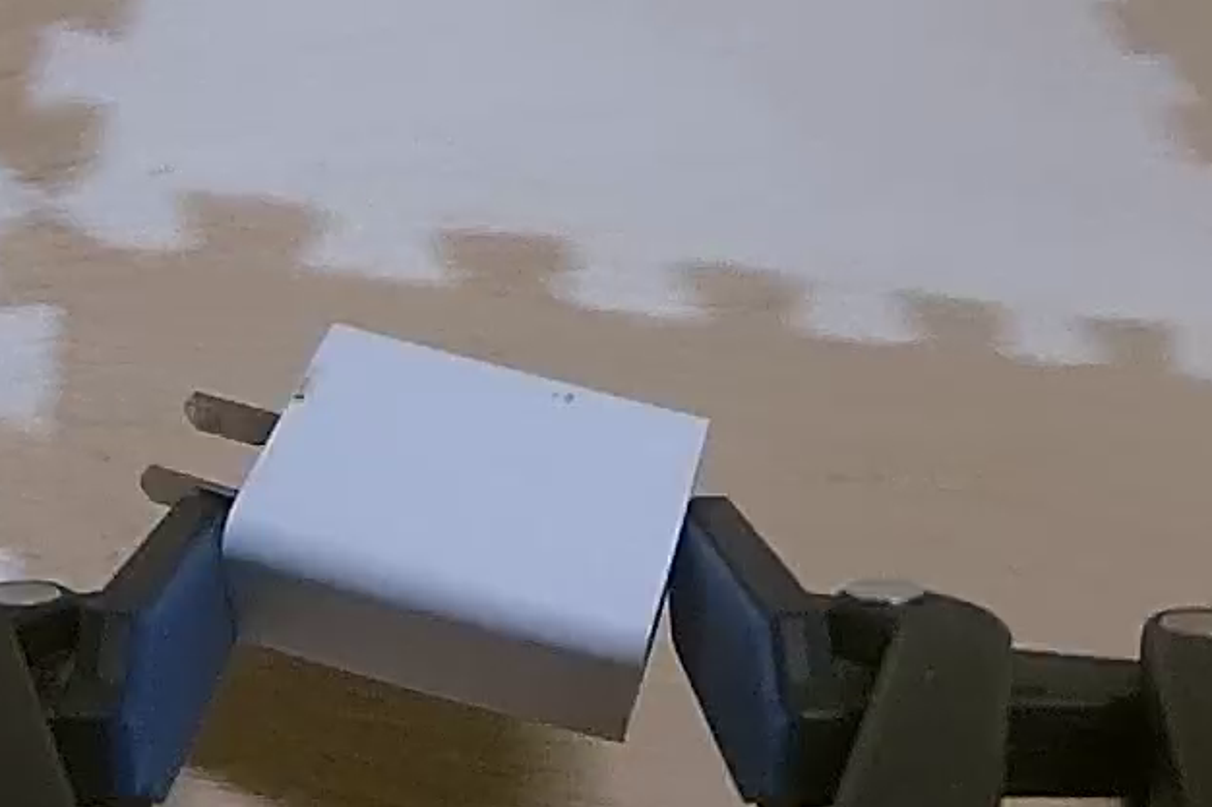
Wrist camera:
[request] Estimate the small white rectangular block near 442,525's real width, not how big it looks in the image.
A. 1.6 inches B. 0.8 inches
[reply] A.
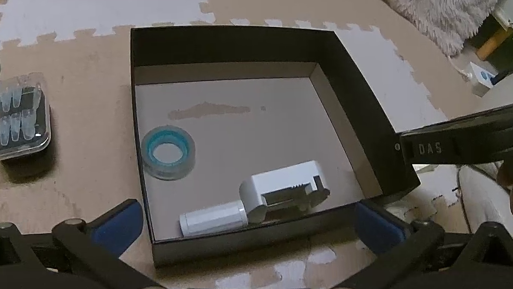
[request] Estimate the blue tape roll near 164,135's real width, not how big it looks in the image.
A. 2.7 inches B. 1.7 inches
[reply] B.
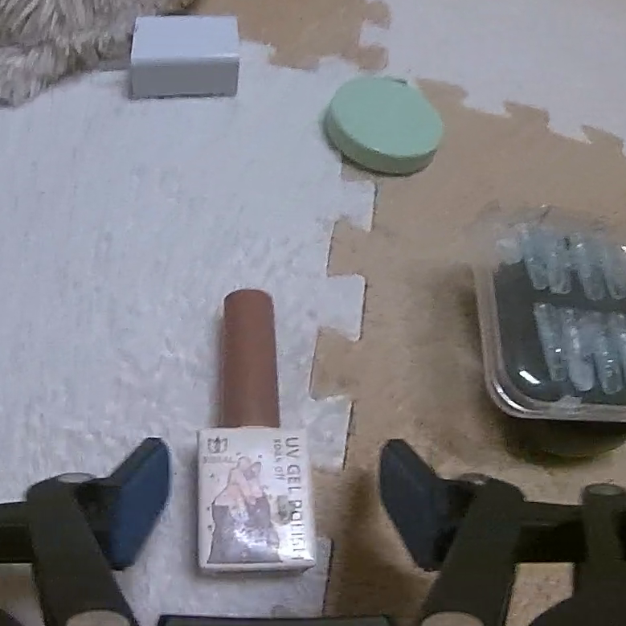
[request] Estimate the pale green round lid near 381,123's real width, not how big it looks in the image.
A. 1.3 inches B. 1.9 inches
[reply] B.
